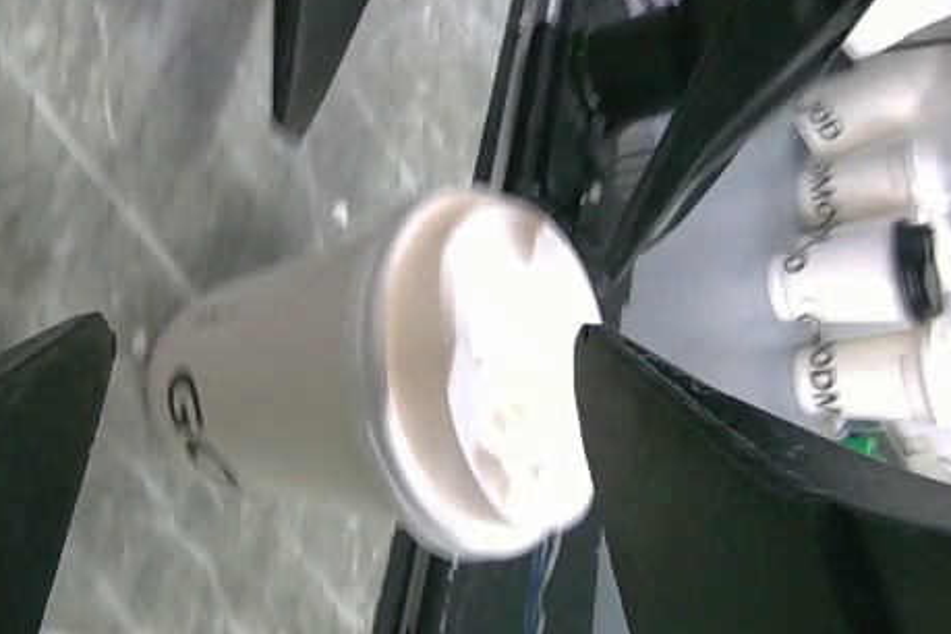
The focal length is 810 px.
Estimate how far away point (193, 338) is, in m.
0.237
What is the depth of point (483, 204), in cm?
19.4
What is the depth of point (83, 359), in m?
0.139
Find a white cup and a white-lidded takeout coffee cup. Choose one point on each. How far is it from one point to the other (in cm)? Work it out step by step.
White cup: pixel (908, 373), depth ≈ 66.3 cm
White-lidded takeout coffee cup: pixel (896, 177), depth ≈ 78.0 cm
Offset in the image plane ≈ 18.4 cm
Depth offset = 78.0 - 66.3 = 11.7 cm
Straight-line distance = sqrt(offset in the image plane^2 + depth offset^2) = sqrt(18.4^2 + 11.7^2) = 21.8 cm
